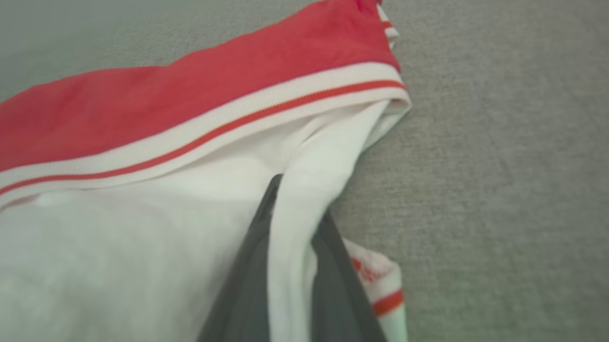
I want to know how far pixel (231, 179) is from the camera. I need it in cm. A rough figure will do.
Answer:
about 10 cm
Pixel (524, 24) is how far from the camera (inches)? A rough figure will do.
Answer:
about 5 in
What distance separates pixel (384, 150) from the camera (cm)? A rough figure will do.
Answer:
about 10 cm
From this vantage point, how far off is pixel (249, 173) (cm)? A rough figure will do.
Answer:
about 10 cm
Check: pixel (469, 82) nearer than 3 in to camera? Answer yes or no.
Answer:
no
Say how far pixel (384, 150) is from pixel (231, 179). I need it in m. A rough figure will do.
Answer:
about 0.06 m
